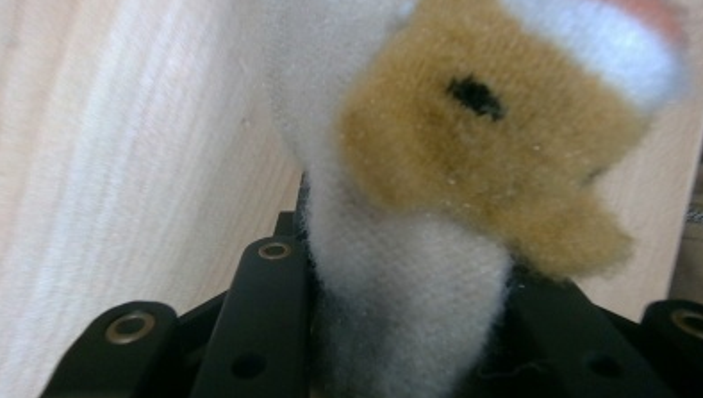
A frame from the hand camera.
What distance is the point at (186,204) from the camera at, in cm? 11.9 cm.
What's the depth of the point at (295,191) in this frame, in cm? 12.4 cm.
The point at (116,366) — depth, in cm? 5.2 cm.
